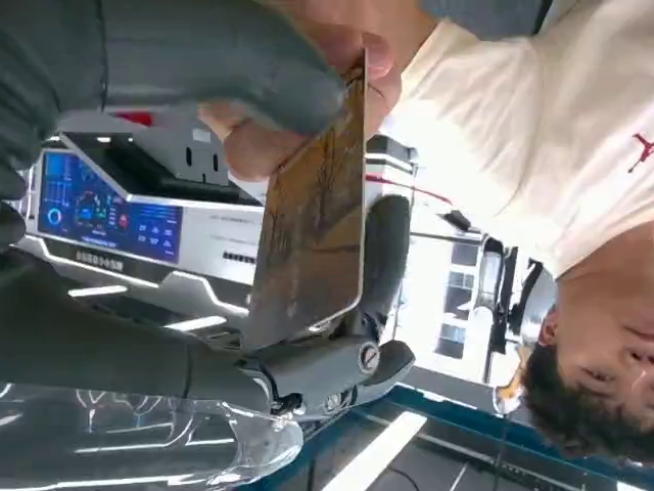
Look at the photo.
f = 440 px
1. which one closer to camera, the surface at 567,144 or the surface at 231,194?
surface at 567,144
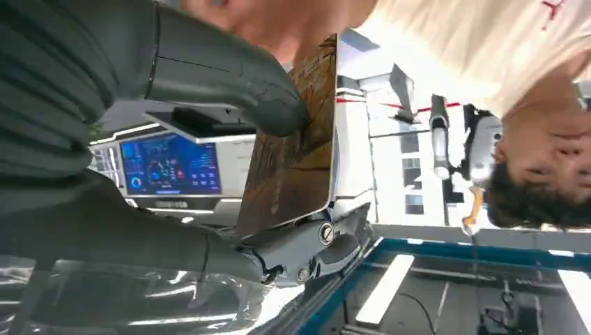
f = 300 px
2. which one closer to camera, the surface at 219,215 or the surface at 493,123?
surface at 493,123
